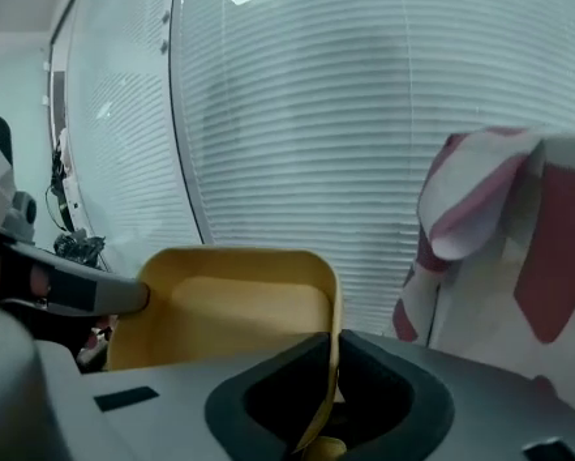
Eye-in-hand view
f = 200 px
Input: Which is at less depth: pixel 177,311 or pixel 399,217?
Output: pixel 177,311
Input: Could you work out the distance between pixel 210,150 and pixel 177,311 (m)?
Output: about 0.394 metres
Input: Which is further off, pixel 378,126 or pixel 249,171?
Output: pixel 249,171
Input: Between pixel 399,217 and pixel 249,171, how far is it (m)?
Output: about 0.333 metres
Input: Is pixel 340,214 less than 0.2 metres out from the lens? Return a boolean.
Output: false
